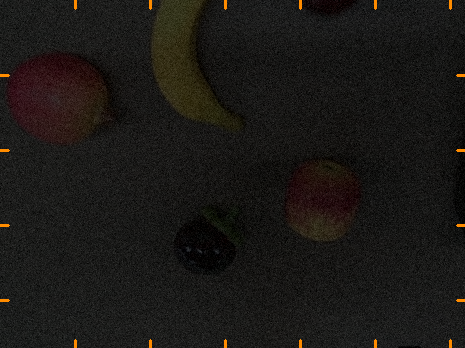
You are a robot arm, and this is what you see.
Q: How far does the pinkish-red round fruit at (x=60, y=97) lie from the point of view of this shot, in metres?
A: The pinkish-red round fruit at (x=60, y=97) sits about 0.384 metres away.
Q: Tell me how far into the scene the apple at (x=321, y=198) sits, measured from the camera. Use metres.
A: The depth is 0.419 metres.
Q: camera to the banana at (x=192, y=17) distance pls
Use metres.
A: Roughly 0.384 metres from the viewpoint.
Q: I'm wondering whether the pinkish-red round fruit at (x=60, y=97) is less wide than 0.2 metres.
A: Yes
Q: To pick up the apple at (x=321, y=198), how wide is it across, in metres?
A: My estimate is 0.066 metres.
